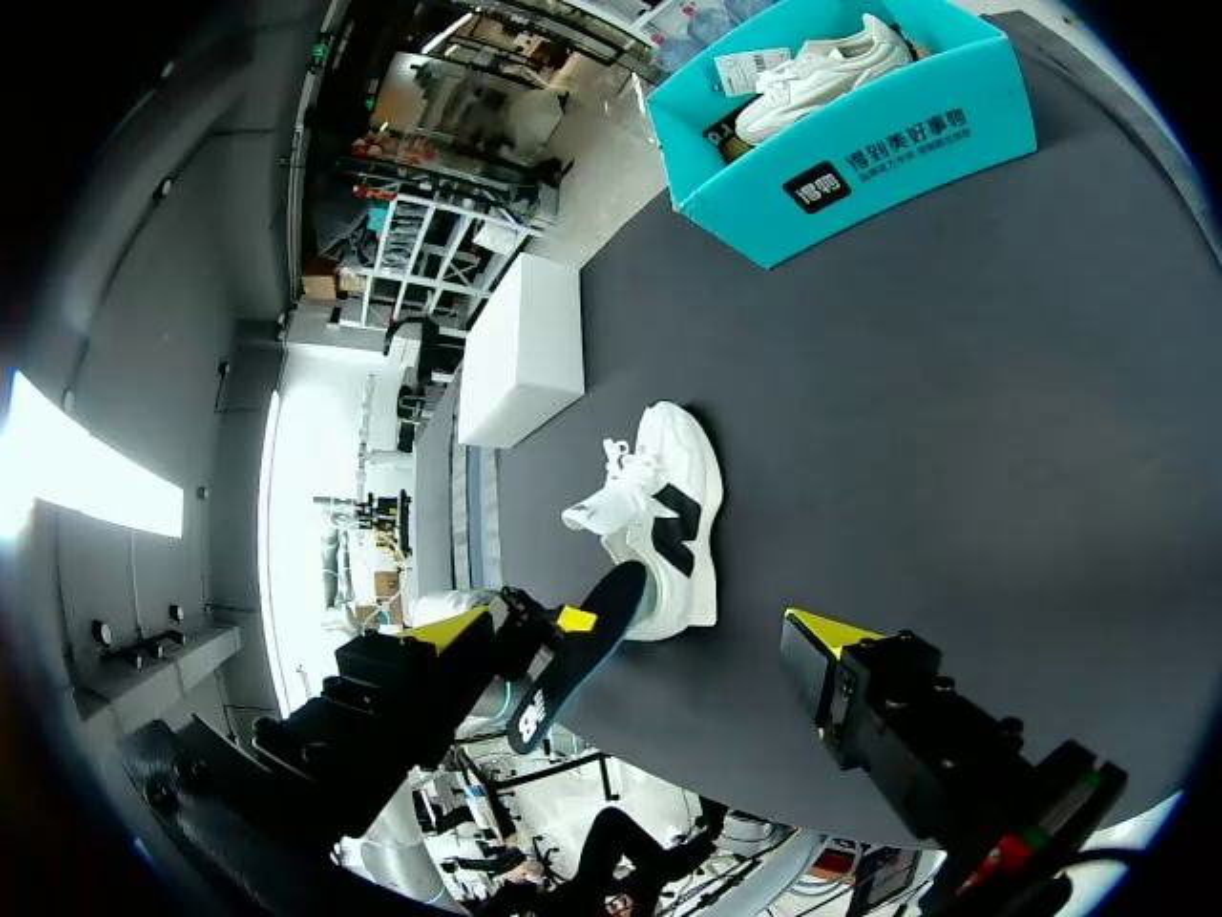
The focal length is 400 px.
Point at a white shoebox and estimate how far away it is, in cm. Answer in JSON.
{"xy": [524, 371], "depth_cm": 64.8}
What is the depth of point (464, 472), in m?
1.401
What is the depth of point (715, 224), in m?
0.351
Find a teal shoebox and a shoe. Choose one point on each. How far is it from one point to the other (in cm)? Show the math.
Teal shoebox: at (860, 163), depth ≈ 24.7 cm
Shoe: at (655, 507), depth ≈ 44.4 cm
Gap across the image ≈ 37.4 cm
Depth gap = 44.4 - 24.7 = 19.7 cm
Distance = √(gap across the image² + depth gap²) = √(37.4² + 19.7²) = 42.3 cm
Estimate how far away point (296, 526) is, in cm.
320.5
